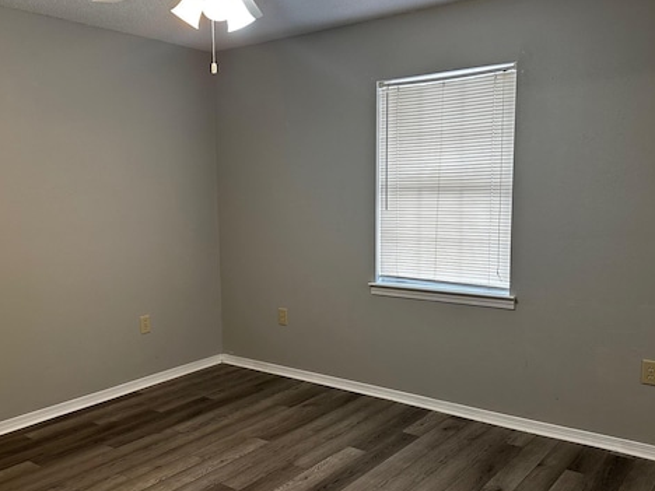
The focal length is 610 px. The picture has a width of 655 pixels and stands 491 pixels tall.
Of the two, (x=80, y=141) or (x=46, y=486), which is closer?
(x=46, y=486)

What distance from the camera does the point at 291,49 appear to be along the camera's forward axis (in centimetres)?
412

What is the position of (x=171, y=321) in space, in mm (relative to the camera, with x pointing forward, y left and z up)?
(4308, 1123, -544)

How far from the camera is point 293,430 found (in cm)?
339

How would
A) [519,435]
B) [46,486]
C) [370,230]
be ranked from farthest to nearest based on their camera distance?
[370,230] → [519,435] → [46,486]

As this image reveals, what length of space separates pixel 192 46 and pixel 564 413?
3.38 meters

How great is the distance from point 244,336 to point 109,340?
105 centimetres

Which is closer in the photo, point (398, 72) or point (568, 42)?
point (568, 42)

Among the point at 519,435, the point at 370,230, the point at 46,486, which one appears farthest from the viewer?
the point at 370,230

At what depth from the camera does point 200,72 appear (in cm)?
443

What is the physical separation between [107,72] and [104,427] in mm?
2176

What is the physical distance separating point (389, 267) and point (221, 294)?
1470mm

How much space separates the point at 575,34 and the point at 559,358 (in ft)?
5.49

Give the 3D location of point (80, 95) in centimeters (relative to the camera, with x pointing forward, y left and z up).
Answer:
(367, 150, 91)

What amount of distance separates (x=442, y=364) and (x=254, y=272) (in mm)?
1582

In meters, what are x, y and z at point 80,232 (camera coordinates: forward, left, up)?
(3.70, 1.53, 0.08)

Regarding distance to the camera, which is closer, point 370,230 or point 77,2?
point 77,2

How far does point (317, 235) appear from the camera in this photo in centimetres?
414

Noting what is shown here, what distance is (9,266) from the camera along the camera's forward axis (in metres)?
3.36

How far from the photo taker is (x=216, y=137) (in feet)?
15.0

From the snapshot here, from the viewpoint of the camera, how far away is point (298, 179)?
4.18 metres

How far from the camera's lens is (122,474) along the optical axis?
9.40ft

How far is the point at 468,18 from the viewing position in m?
3.40
